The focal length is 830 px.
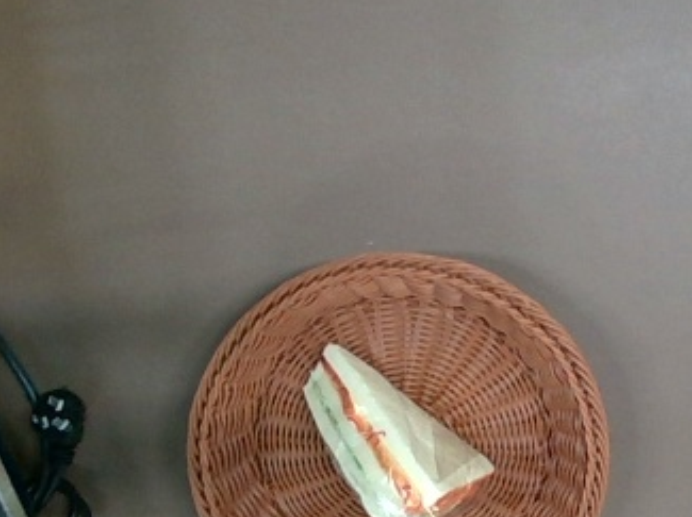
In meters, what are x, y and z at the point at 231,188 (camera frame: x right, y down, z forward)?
(-0.080, -0.050, 0.615)

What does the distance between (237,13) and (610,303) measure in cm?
33.6

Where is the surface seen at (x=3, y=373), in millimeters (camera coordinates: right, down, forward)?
(-250, 86, 653)

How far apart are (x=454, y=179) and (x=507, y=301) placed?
0.102m

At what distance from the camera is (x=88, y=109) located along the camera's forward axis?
2.038 feet

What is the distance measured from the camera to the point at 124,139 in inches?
24.45

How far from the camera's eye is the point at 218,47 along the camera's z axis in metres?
0.604

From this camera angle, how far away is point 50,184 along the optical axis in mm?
632

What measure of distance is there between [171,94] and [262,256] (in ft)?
0.424

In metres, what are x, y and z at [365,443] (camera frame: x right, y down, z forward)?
(0.013, 0.121, 0.539)

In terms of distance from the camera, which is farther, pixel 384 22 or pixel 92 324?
pixel 92 324

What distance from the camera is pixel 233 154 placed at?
0.612 m

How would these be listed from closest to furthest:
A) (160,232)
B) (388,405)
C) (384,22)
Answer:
(388,405), (384,22), (160,232)

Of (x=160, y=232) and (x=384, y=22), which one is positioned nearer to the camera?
(x=384, y=22)

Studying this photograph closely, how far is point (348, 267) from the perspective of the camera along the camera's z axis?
55.5 cm

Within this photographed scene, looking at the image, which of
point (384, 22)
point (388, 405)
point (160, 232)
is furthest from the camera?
point (160, 232)

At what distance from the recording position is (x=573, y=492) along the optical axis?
1.868 feet

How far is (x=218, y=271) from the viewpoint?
624 millimetres

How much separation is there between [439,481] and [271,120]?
279 millimetres

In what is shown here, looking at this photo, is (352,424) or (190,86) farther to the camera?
(190,86)

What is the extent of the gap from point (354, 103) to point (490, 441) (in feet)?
0.869

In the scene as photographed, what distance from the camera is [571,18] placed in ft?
1.866

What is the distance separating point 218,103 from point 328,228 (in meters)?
0.117
